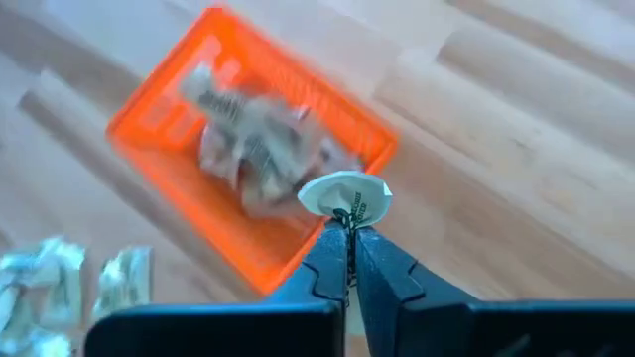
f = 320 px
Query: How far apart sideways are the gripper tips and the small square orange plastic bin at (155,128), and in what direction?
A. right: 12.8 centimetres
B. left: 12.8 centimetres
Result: B. left: 12.8 centimetres
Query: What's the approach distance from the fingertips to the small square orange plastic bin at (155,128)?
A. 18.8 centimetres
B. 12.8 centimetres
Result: B. 12.8 centimetres
